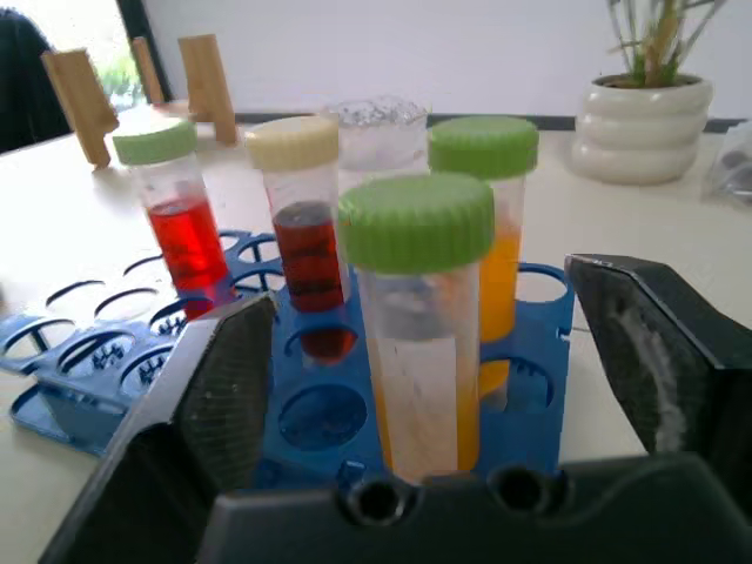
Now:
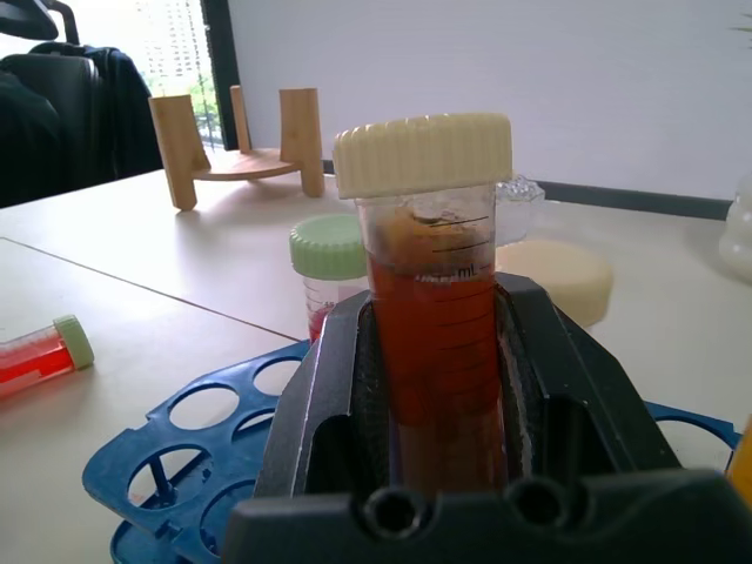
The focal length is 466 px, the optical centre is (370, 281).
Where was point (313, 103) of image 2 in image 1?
[213, 51]
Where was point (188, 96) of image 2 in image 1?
[84, 51]
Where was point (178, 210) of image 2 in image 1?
[93, 167]
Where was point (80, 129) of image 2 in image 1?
out of view
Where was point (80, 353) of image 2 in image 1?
out of view
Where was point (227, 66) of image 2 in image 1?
[137, 21]
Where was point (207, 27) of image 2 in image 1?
out of view
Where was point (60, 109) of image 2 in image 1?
out of view
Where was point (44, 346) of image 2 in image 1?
out of view
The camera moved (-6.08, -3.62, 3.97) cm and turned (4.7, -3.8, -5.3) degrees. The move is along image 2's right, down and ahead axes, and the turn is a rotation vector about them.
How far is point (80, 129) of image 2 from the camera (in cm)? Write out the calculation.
Match in image 1: out of view, so can't triangulate
Depth by eye ≈ 93.7 cm
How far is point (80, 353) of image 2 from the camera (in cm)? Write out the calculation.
Match in image 1: out of view, so can't triangulate
Depth by eye ≈ 26.4 cm
